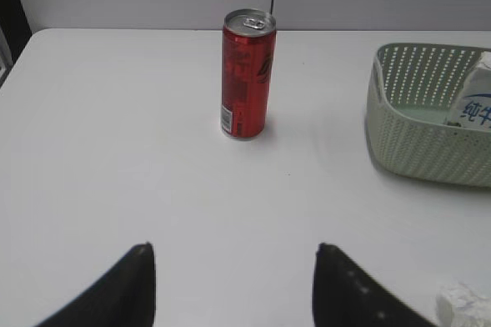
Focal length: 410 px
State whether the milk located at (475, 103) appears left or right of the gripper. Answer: right
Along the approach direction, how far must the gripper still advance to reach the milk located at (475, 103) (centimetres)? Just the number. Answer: 35.4
